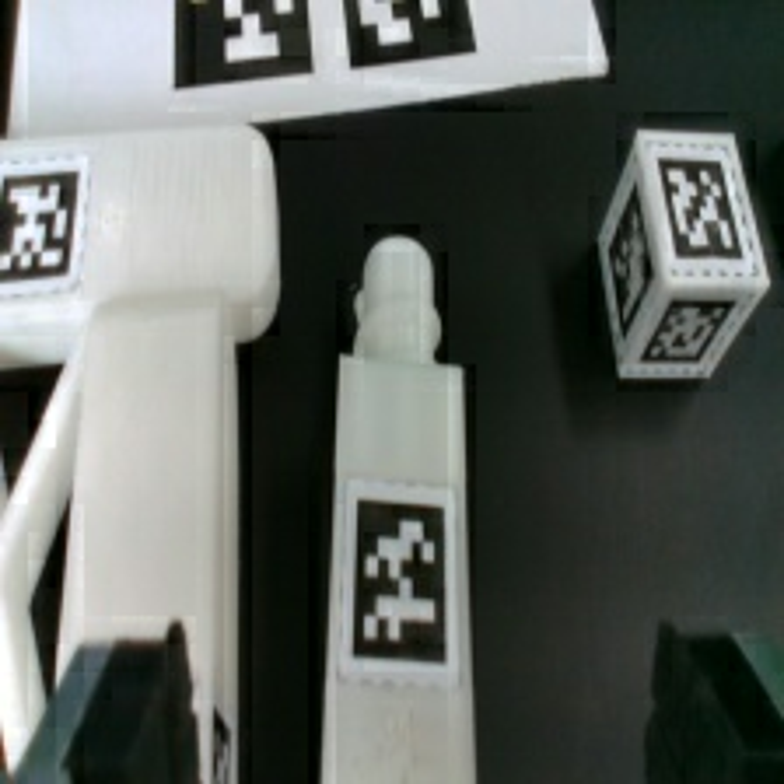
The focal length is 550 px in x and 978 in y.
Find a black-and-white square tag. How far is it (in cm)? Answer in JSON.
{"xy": [215, 43], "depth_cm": 19.8}
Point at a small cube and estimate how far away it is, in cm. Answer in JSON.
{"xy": [680, 260], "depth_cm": 15.0}
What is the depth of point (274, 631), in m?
0.145
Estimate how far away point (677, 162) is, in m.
0.160
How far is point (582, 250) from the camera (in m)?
0.186
